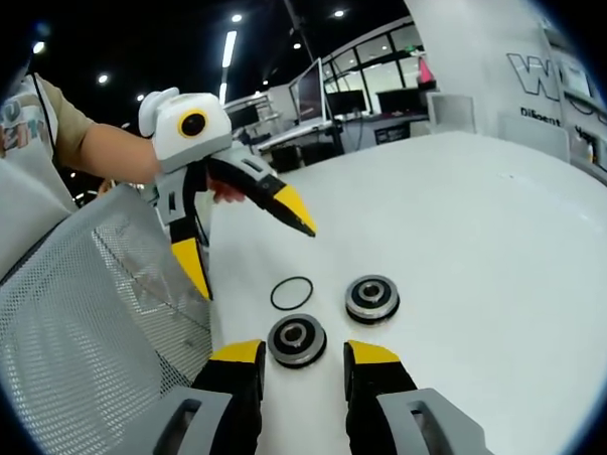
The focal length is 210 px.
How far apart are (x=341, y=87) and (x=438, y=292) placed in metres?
4.16

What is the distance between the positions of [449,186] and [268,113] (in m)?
4.23

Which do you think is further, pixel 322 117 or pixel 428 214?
pixel 322 117

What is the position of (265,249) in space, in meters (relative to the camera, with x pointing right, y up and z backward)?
(-0.052, -0.029, -0.284)

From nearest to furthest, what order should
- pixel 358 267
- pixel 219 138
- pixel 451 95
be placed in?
pixel 219 138 → pixel 358 267 → pixel 451 95

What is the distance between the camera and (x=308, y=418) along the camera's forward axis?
9.5 centimetres

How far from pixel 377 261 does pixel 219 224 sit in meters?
0.32

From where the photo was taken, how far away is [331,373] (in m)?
0.12

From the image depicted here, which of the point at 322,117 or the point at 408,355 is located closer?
the point at 408,355

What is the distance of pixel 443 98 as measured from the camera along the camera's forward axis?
3.760 ft

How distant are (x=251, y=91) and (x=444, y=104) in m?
3.89

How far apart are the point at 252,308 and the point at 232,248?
139 mm

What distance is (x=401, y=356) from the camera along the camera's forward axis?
11.7 cm

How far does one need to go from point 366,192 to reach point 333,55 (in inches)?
160.17

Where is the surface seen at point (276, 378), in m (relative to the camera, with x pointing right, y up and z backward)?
(-0.020, -0.110, -0.126)

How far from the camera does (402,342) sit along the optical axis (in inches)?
4.97

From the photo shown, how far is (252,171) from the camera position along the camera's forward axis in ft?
0.63

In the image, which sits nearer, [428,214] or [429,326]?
[429,326]

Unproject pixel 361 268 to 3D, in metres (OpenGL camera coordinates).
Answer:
(0.059, -0.041, -0.206)

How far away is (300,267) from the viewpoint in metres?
0.23

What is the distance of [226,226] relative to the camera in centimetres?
38.7

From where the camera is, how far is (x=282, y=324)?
0.15m

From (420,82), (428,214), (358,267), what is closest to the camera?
(358,267)
